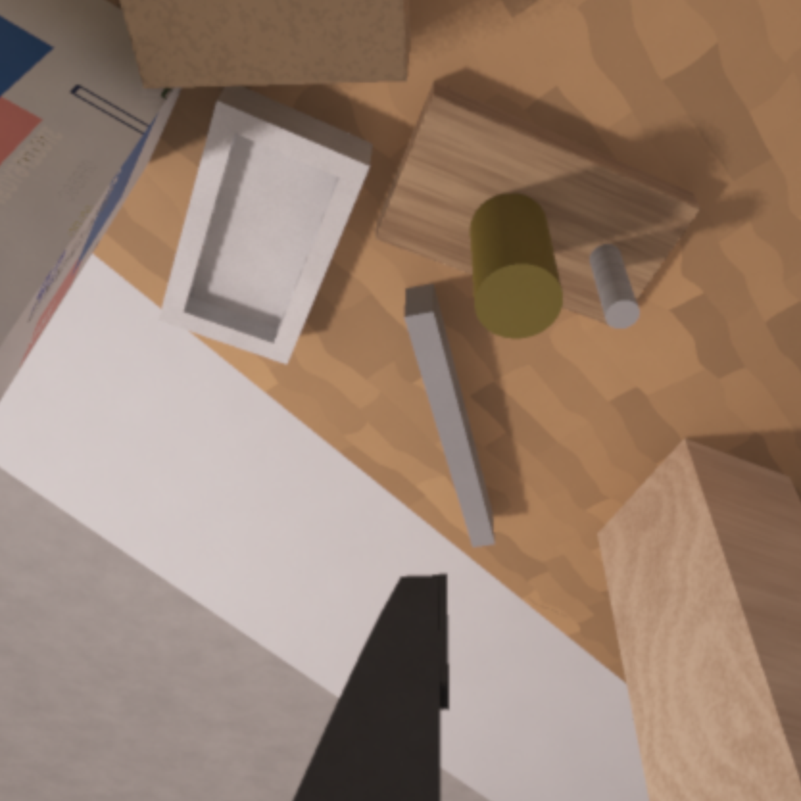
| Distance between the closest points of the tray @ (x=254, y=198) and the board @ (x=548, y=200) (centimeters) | 1.0 cm |
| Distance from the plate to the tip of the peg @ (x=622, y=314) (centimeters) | 3.2 cm |
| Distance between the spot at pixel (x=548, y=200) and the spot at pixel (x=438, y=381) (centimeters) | 7.2 cm |
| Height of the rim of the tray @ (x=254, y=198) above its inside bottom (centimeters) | 0.9 cm |
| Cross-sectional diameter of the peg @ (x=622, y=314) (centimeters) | 1.0 cm |
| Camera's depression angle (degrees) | 49° |
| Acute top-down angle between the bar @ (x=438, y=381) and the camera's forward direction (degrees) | 16° |
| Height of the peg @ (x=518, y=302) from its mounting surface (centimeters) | 4.0 cm |
